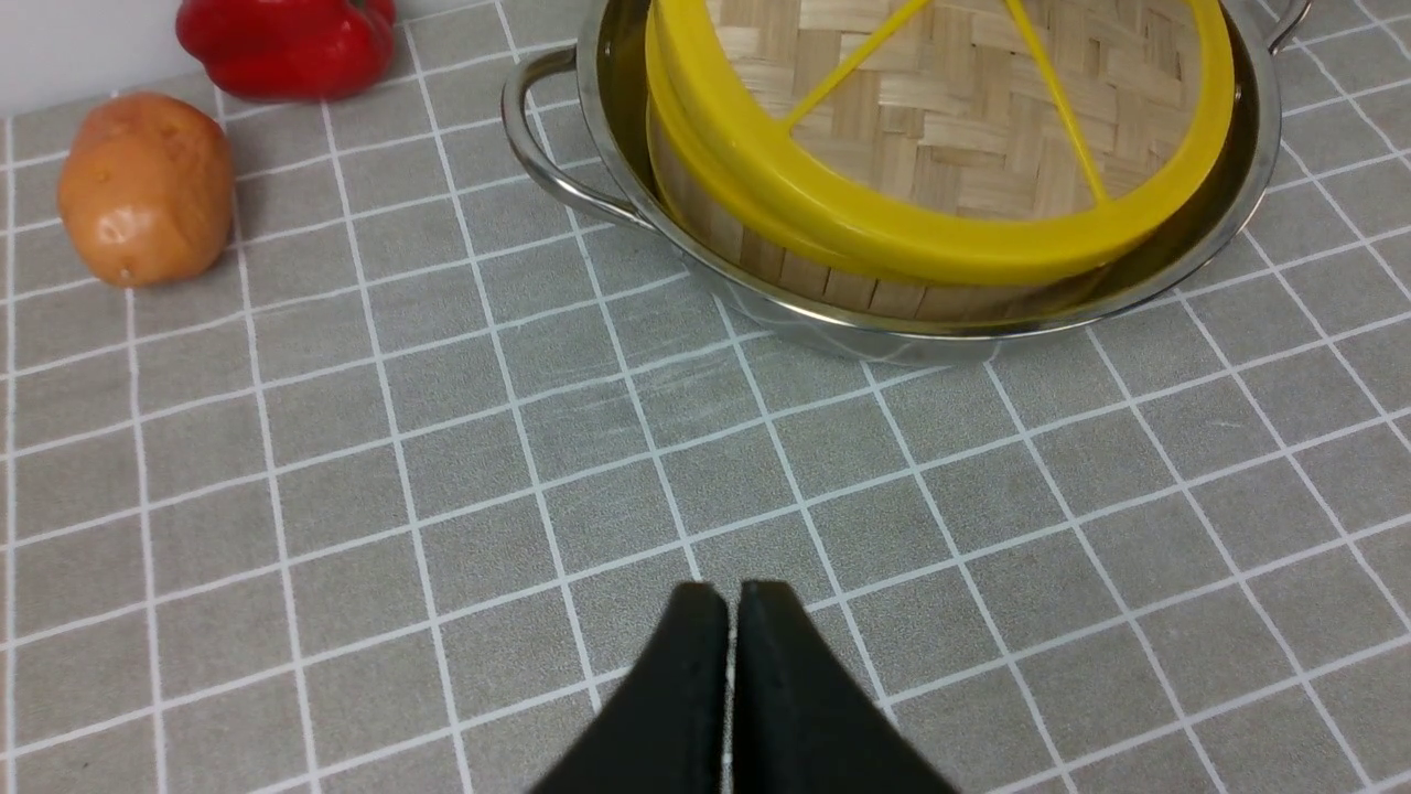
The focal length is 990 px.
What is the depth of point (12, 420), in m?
0.392
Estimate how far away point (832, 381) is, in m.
0.408
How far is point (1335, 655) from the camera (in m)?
0.359
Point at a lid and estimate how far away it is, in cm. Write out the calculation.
Pixel: (972, 139)
Edge pixels: (700, 142), (1224, 142)
Size in the image = 1224 − 700 = 524 px
True size ≈ 19.5 cm
Depth = focal length × true size ÷ size in the image = 990 × 19.5 ÷ 524 = 36.8 cm
